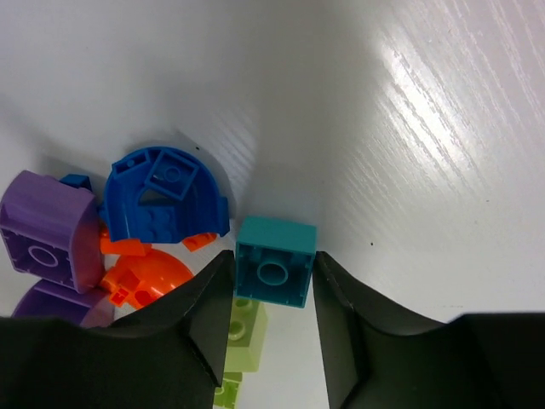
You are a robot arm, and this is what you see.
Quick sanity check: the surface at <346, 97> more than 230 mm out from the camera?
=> No
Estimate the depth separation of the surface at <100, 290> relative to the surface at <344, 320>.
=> 99 mm
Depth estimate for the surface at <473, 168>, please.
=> 127 mm
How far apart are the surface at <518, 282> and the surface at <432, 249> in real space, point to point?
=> 44 mm
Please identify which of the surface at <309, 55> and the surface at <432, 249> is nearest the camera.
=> The surface at <309, 55>
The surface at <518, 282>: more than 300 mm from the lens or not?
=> No
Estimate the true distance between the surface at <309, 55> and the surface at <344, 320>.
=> 87 mm
